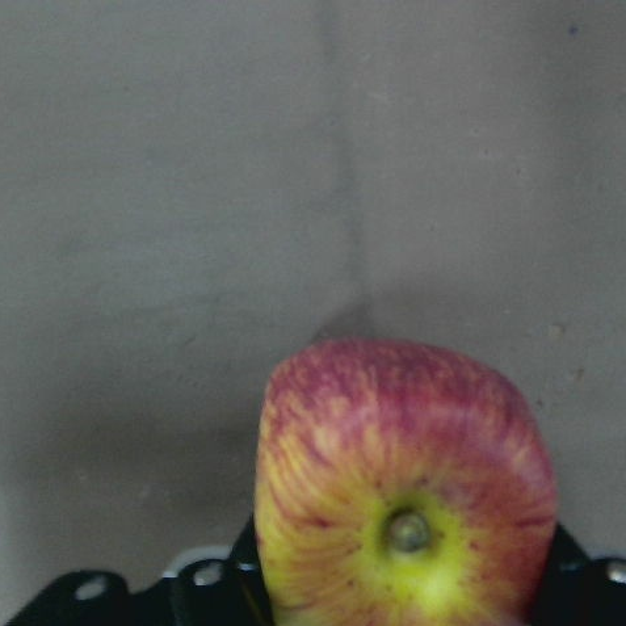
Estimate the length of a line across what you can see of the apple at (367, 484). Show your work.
Physical size ≈ 5.7 cm
Opposite edges: (256, 484), (554, 484)
Size in the image = 554 - 256 = 298 px
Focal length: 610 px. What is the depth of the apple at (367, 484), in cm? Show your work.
Distance from the camera = focal length × physical size / size in the image = 610 × 5.7 / 298 = 11.7 cm
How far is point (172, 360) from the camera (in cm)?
17.0
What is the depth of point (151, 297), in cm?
16.6
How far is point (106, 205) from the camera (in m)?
0.162
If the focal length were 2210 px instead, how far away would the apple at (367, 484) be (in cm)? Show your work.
Distance from the camera = focal length × physical size / size in the image = 2210 × 5.7 / 298 = 42.3 cm
